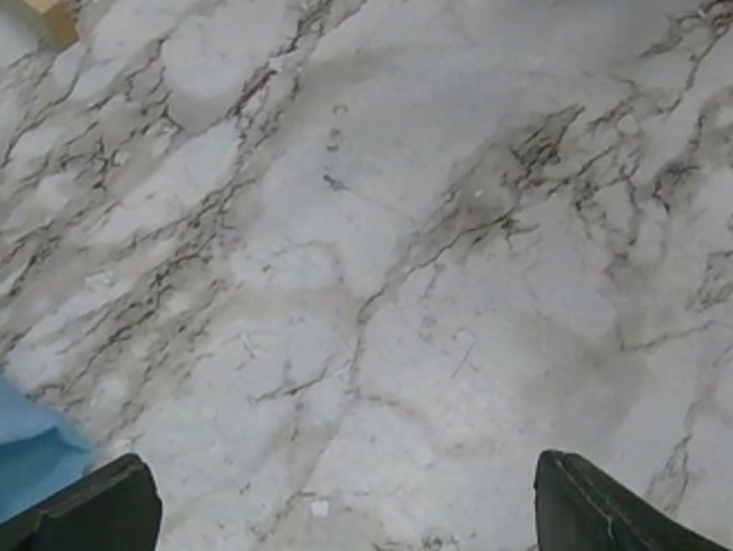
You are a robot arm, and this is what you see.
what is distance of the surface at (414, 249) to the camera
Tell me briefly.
Roughly 34.2 centimeters from the viewpoint.
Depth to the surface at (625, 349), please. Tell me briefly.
Around 32.2 centimeters.
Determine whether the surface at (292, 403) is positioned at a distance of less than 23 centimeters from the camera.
no
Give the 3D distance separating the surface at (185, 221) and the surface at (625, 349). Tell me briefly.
roughly 17.7 centimeters
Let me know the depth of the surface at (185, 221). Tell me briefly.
Maybe 34.9 centimeters.
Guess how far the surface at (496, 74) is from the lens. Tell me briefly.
The camera is 38.2 centimeters from the surface at (496, 74).
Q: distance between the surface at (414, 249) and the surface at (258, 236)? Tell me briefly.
Around 6.1 centimeters, point to point.
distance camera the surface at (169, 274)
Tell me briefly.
That's 33.8 centimeters.
